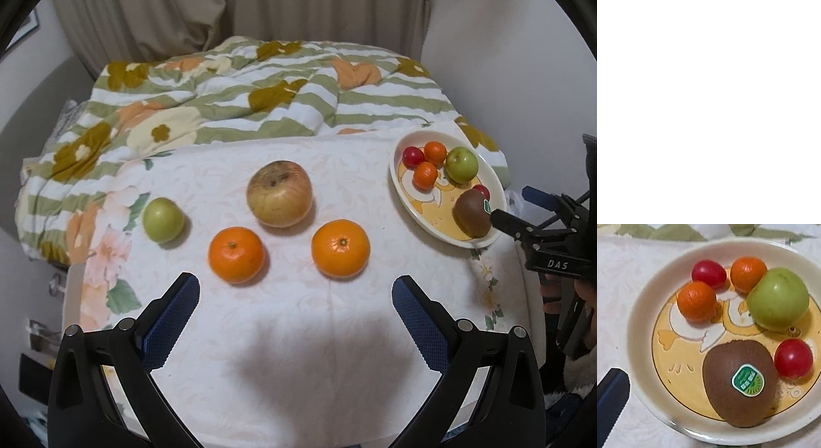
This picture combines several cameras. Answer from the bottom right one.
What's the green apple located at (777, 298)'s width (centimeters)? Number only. 4.5
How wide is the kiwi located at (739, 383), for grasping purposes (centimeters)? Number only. 5.0
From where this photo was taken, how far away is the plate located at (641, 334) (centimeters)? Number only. 21.0
